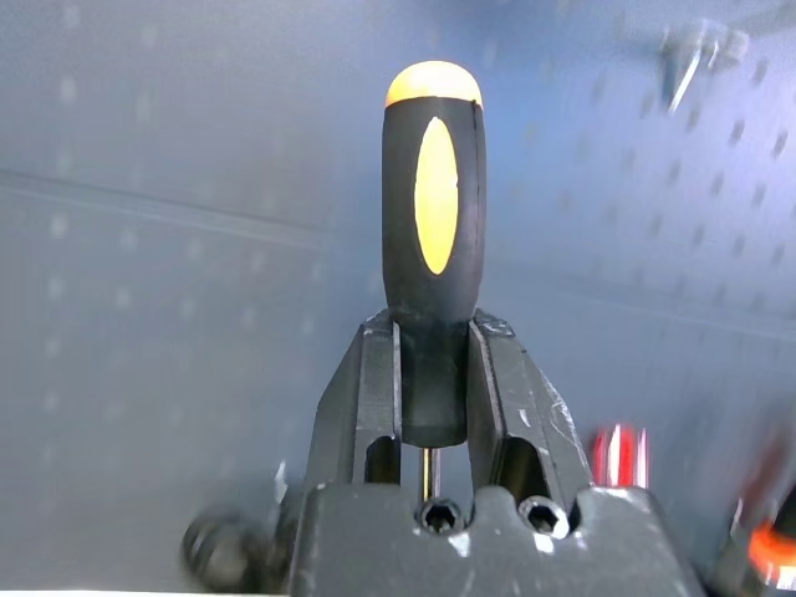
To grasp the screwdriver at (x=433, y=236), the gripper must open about 2.2 cm.
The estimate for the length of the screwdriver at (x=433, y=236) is 8.3 cm.
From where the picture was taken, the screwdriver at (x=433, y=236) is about 10.4 cm away.
